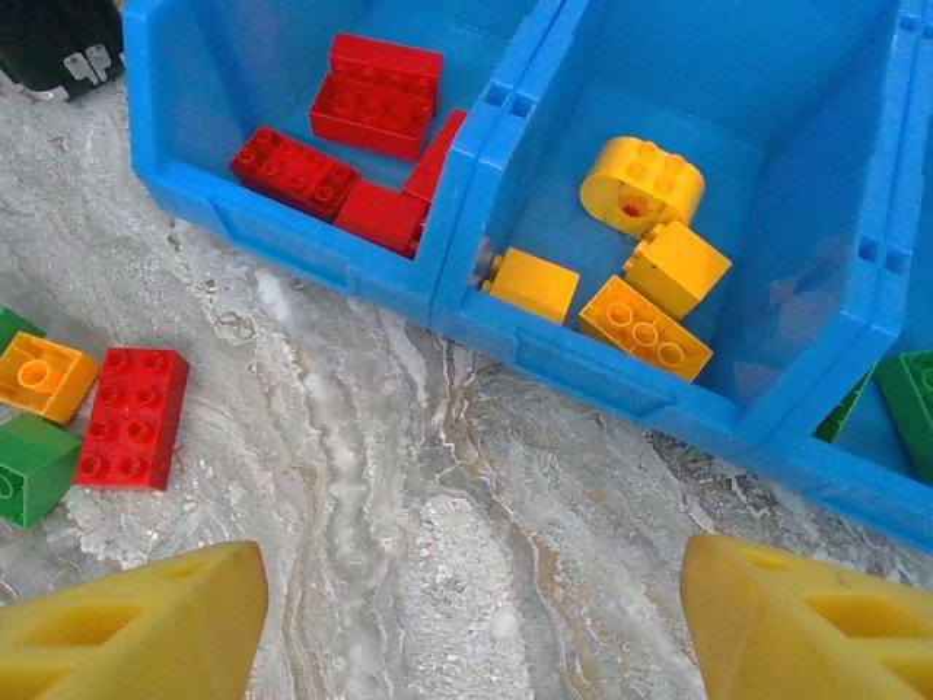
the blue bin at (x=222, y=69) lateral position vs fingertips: Left by 11.9 cm.
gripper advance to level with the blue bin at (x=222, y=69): 23.5 cm.
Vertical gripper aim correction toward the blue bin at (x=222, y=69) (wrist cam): Up.
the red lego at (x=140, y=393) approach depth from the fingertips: 15.7 cm.
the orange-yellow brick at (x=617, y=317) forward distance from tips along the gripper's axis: 20.6 cm.
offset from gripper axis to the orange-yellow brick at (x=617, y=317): Right by 7.7 cm and down by 3.9 cm.
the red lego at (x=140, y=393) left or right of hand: Left.
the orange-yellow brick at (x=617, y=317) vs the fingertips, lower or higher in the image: Higher.
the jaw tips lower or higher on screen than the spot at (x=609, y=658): Higher.
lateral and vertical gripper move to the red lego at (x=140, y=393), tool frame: Left by 15.1 cm and down by 5.6 cm.
